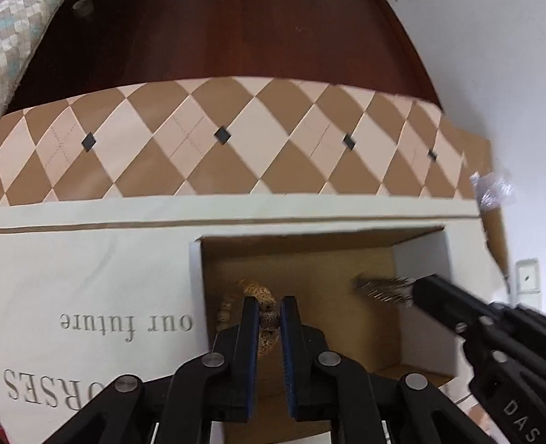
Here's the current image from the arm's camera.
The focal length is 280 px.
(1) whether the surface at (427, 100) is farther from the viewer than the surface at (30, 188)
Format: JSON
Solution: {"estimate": true}
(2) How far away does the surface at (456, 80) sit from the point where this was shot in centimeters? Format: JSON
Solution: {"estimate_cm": 79.1}
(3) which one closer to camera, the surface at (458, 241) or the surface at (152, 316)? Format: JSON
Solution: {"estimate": "surface at (152, 316)"}
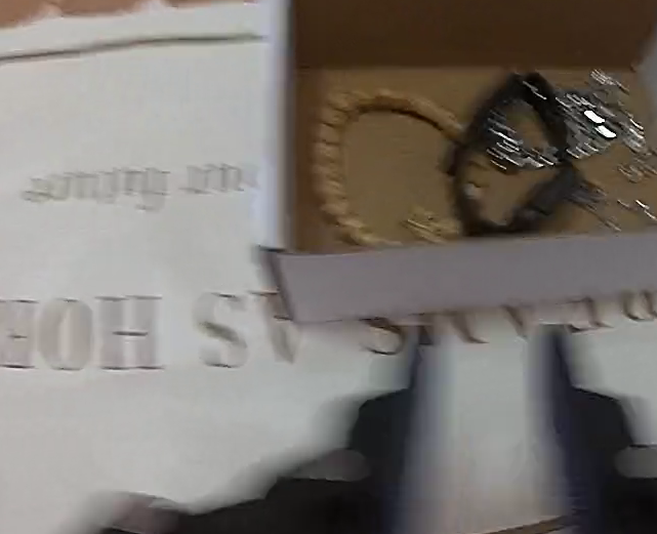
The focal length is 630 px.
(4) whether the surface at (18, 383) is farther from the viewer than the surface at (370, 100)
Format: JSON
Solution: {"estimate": false}
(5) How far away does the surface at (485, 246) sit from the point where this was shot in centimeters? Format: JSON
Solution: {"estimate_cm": 17.2}
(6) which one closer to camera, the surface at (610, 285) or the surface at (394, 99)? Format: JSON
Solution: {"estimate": "surface at (610, 285)"}
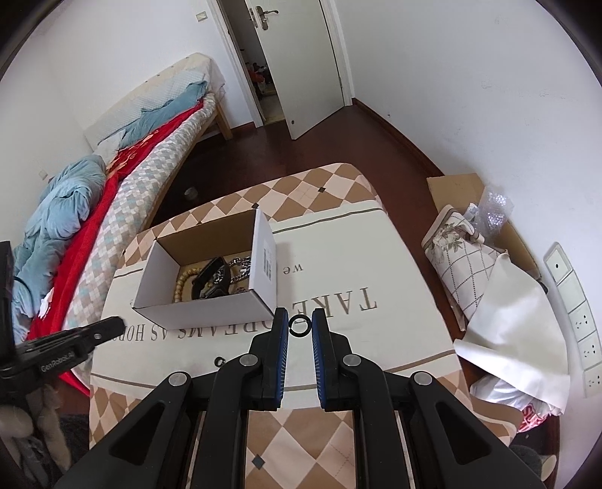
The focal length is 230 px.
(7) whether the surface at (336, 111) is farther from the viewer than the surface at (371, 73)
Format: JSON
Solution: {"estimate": true}
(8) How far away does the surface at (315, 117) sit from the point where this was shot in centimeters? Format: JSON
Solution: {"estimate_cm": 160.0}
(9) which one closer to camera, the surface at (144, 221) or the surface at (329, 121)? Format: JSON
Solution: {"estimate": "surface at (144, 221)"}
